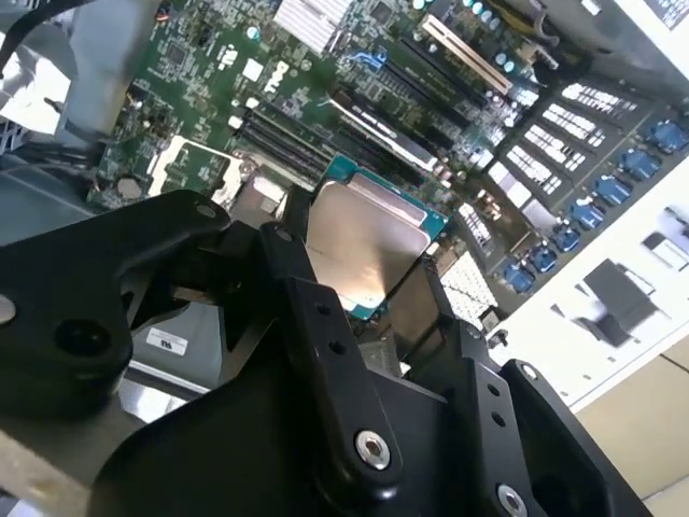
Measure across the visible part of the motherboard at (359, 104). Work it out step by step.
True size ≈ 32.7 cm
Edge pixels: (126, 100), (524, 108)
Size in the image = √((524 - 126)² + (108 - 100)²) = 398 px
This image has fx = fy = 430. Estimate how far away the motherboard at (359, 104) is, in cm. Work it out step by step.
Depth = focal length × true size / size in the image = 430 × 32.7 / 398 = 35.3 cm
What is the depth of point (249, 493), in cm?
5.7
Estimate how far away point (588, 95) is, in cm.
30.8
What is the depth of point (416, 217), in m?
0.142
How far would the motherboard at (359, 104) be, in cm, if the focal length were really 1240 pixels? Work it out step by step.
Depth = focal length × true size / size in the image = 1240 × 32.7 / 398 = 101.9 cm
